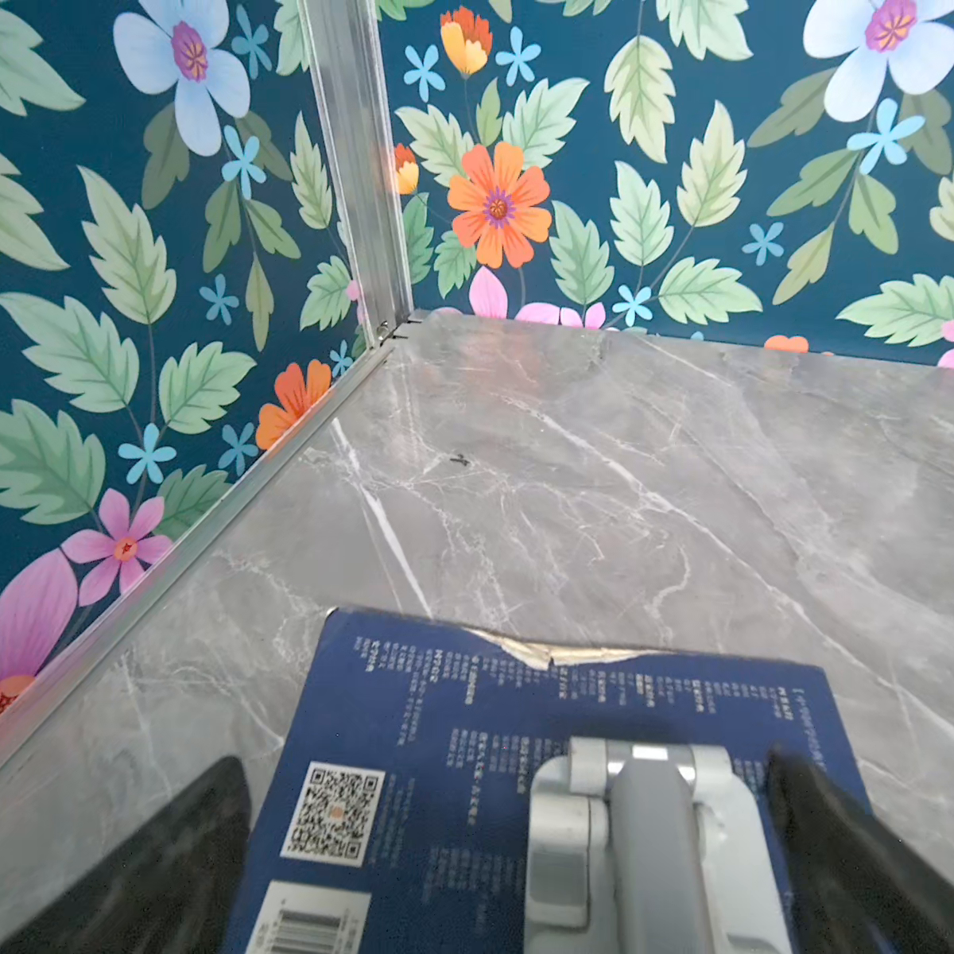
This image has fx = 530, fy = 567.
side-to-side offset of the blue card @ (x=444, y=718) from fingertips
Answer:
From here, 23 millimeters left.
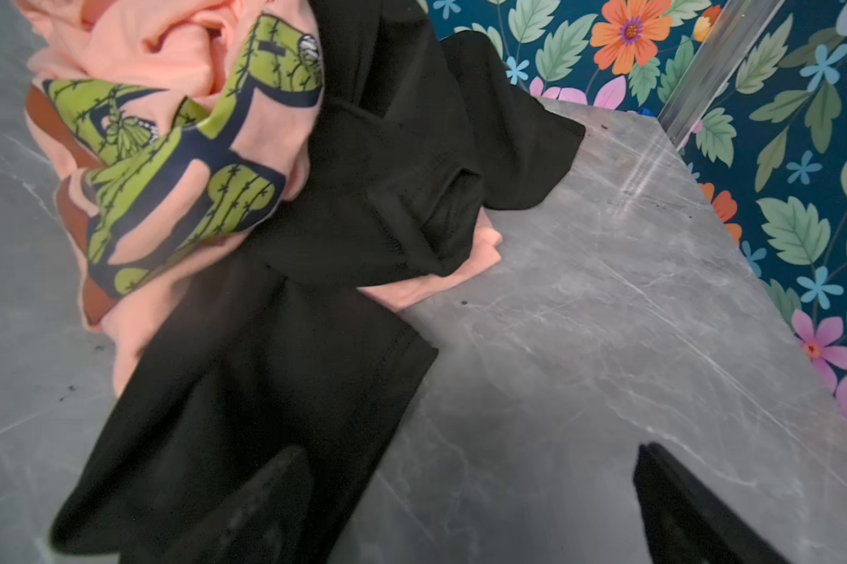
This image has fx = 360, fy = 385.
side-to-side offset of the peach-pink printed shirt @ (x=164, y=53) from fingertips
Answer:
From here, 155 millimeters left.
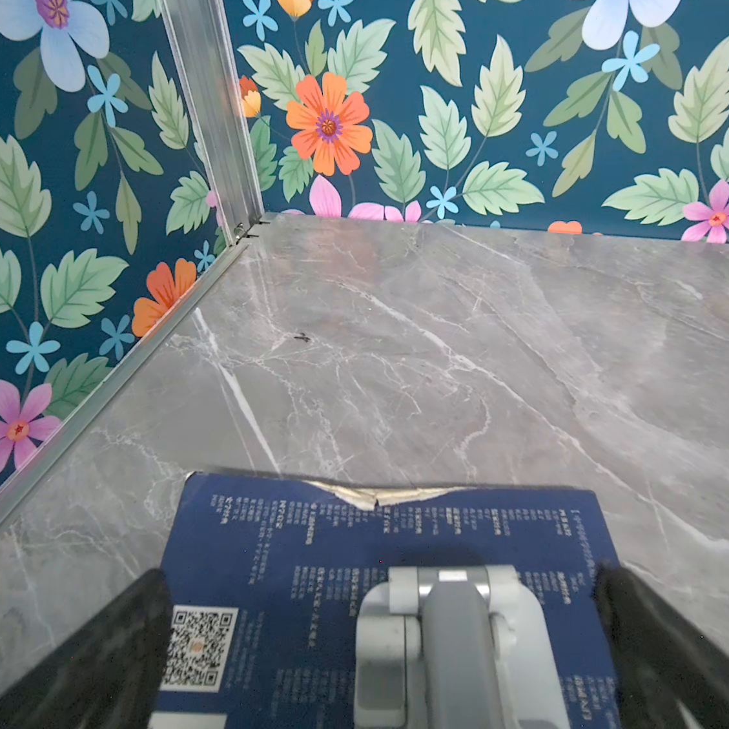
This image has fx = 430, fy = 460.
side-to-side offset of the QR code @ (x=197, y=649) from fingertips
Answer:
From here, 68 millimeters left.
